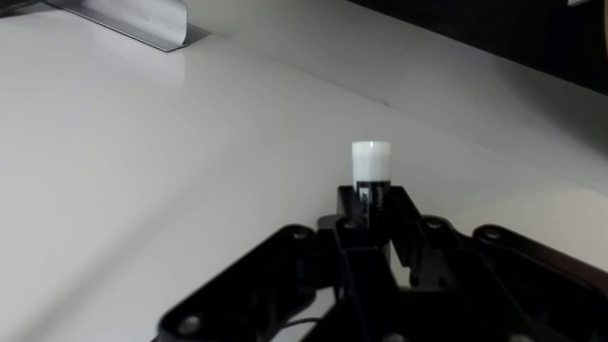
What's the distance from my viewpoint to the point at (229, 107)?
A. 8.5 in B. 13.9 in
B.
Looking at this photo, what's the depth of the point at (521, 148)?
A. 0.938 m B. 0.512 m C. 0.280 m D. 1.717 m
B.
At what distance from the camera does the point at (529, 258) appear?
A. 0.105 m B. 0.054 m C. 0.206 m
A.
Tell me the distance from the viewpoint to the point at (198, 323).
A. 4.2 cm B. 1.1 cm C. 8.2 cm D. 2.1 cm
C.
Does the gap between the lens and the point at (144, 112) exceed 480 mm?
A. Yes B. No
B.
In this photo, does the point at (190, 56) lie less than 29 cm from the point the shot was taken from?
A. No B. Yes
A.
